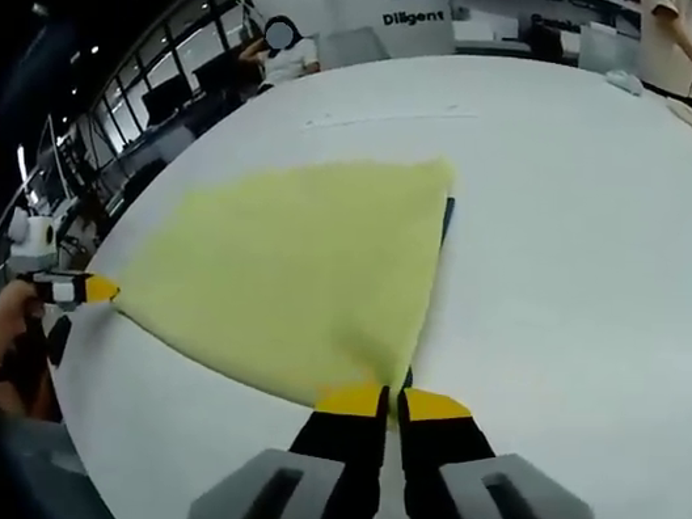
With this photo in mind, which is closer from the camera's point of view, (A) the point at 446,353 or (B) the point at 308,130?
(A) the point at 446,353

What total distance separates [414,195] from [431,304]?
91mm

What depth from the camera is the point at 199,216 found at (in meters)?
0.285

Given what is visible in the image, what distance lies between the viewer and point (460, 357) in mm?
126

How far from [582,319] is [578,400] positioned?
0.049 metres

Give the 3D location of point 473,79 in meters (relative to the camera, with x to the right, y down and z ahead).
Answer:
(0.245, -0.371, 0.429)

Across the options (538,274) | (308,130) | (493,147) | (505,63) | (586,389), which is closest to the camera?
(586,389)

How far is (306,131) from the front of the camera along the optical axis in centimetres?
39.7

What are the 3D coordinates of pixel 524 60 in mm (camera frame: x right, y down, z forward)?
(509, -612, 539)

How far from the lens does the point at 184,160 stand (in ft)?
1.866

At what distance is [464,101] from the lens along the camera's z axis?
0.343 meters

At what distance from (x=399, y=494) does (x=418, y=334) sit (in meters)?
0.086

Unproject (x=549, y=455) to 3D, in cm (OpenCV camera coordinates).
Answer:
(8.9, 9.2, 7.6)

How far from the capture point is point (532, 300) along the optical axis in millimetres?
130

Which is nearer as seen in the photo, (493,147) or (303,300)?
(303,300)

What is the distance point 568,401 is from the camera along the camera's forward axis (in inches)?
3.48

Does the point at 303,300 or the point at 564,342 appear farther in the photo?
the point at 303,300

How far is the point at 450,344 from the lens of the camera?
0.132 m

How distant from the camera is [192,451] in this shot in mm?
126

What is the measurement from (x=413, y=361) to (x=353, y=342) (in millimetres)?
33

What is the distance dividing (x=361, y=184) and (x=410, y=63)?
666 mm

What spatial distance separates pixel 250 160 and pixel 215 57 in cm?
340.8

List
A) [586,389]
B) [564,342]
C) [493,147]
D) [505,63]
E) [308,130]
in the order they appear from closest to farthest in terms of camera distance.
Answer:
[586,389] → [564,342] → [493,147] → [308,130] → [505,63]
